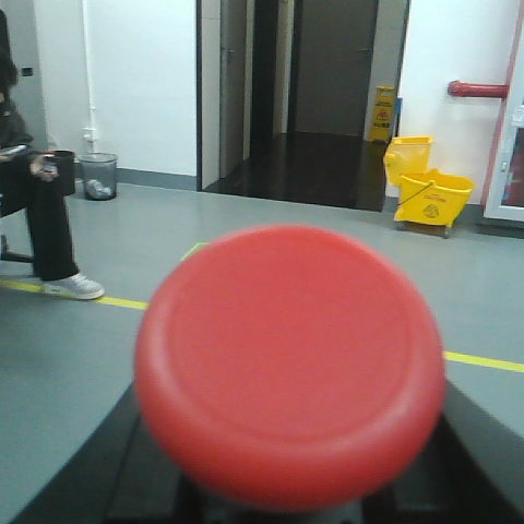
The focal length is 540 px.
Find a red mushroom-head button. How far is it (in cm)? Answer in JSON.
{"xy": [290, 361], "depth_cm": 7.2}
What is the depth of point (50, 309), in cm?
221.5
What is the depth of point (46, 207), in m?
2.202
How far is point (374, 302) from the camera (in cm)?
7.8
